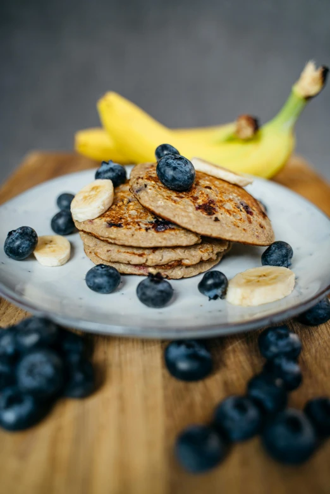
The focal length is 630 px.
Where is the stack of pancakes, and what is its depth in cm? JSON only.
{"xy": [172, 226], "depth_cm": 28.4}
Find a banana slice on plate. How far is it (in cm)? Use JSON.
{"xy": [260, 286], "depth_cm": 26.2}
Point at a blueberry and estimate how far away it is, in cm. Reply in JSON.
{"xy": [289, 437], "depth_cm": 21.8}
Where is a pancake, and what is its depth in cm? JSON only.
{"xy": [155, 253], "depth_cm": 28.4}
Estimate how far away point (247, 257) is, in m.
0.310
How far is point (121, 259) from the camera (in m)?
0.285
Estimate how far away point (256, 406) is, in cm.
23.2
